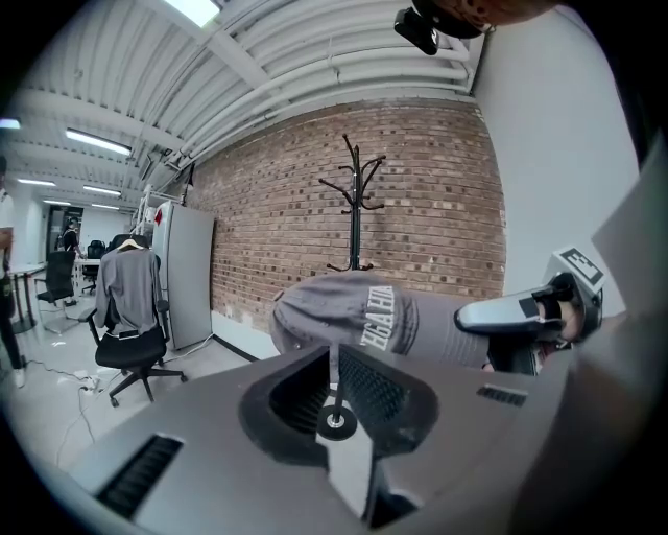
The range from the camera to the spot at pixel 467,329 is 117 mm.
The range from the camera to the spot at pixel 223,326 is 1598 mm.
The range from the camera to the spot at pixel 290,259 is 1289 mm.
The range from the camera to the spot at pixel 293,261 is 1278 mm.
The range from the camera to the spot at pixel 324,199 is 1186 mm.
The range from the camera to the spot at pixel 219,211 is 1651 mm.
